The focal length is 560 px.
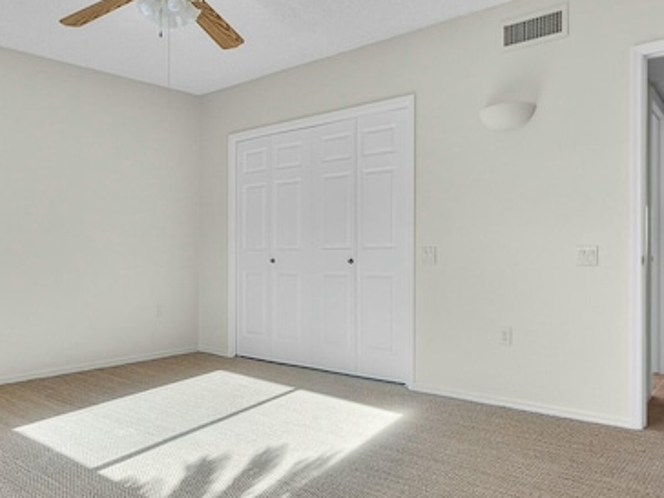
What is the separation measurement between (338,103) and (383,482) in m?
3.16

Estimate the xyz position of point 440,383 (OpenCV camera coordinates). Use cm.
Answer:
(77, 98, 417)

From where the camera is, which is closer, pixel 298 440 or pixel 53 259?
pixel 298 440

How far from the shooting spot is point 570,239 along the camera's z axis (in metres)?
3.65

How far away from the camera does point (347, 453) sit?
2.94 m

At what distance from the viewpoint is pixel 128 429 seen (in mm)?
3225

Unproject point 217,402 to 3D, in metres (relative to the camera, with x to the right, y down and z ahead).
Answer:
(-0.80, 1.06, 3.84)

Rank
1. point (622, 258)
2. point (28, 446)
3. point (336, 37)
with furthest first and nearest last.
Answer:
point (336, 37)
point (622, 258)
point (28, 446)

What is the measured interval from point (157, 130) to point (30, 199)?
1.47m

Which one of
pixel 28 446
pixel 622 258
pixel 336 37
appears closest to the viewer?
pixel 28 446

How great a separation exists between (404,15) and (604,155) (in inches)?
63.5

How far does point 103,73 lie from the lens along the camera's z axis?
4992 millimetres

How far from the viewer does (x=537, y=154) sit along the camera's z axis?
12.4 feet

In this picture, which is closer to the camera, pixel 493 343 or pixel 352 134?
pixel 493 343

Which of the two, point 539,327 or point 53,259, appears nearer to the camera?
point 539,327

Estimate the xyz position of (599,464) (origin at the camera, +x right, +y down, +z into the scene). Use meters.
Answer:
(1.29, 1.05, 2.87)

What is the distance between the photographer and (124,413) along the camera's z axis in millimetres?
3538

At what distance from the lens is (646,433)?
133 inches

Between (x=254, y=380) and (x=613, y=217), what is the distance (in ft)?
9.17

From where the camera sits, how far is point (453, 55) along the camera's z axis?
4.11 m

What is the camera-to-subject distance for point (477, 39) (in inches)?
157

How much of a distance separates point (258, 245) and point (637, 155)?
3202mm

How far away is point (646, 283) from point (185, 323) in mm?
4047
